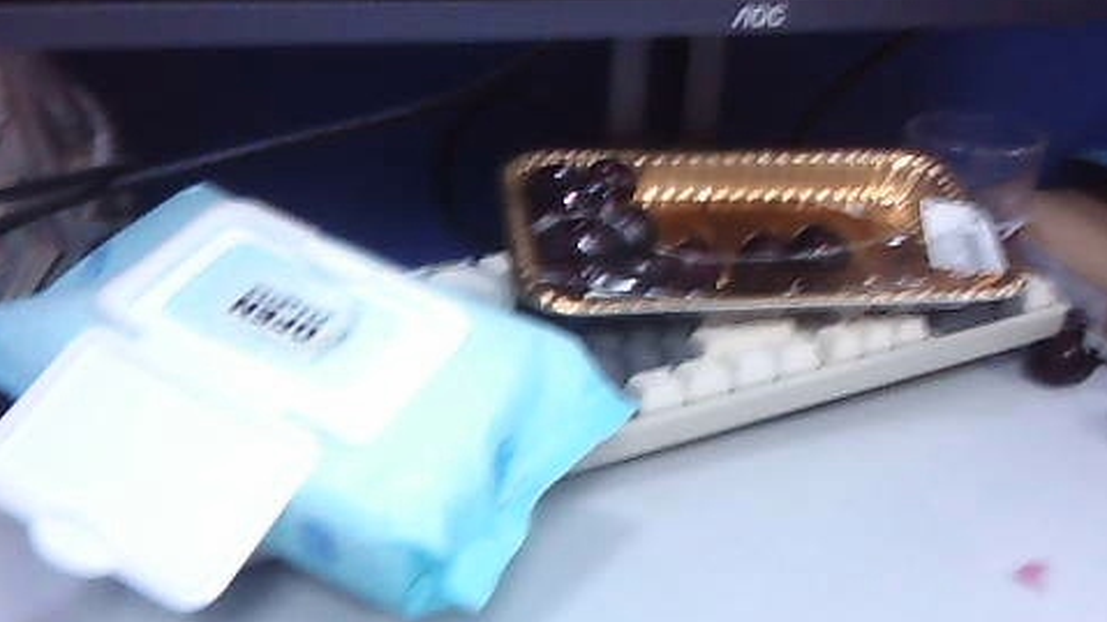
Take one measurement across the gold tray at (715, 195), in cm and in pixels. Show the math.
Physical size ≈ 20.4 cm
Edges: (507, 232), (923, 232)
Size in the image = 923 − 507 = 416 px
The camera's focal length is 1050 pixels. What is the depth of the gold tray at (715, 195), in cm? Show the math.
Distance from the camera = focal length × physical size / size in the image = 1050 × 20.4 / 416 = 51.5 cm
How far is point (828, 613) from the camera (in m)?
0.38
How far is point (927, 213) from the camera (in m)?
0.53
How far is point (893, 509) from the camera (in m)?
0.44
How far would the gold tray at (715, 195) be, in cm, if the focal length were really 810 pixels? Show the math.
Distance from the camera = focal length × physical size / size in the image = 810 × 20.4 / 416 = 39.7 cm
